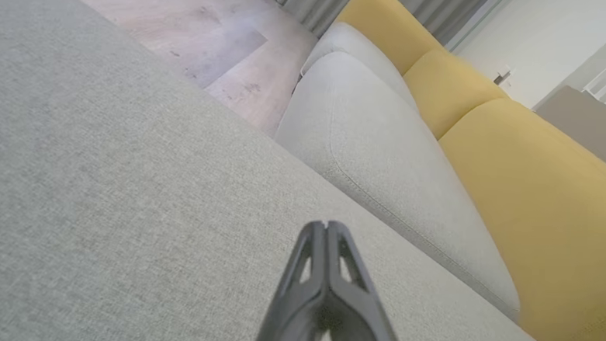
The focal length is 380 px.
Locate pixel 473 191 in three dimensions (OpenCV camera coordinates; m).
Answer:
(0.554, 0.067, 1.203)

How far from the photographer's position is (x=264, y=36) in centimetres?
223.8

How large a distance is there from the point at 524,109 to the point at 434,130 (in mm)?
398

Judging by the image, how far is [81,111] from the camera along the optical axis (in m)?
0.241

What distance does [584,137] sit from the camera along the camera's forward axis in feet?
4.600

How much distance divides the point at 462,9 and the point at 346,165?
332.6 cm

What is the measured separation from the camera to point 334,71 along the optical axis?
3.925 feet

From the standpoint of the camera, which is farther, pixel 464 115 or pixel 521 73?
pixel 521 73

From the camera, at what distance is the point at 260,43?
6.881 feet

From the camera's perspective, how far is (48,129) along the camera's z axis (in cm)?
21.3

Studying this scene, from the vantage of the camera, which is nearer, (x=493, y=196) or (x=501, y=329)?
(x=501, y=329)

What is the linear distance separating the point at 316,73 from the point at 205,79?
1.235 ft

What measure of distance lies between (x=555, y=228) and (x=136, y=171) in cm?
94.0

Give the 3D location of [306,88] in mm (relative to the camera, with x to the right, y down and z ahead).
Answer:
(10, -242, 1150)

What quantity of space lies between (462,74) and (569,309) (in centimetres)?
144.2

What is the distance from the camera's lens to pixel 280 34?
8.555 ft

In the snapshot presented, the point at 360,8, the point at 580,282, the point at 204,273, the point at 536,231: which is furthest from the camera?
the point at 360,8

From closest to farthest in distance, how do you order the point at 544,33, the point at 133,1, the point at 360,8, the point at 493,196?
the point at 493,196 → the point at 133,1 → the point at 544,33 → the point at 360,8

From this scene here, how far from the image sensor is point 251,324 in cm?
19.8

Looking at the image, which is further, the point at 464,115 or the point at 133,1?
the point at 464,115

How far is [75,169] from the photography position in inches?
8.00

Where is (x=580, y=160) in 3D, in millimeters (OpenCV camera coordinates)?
(742, -29, 974)

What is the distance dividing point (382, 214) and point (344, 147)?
0.137 meters
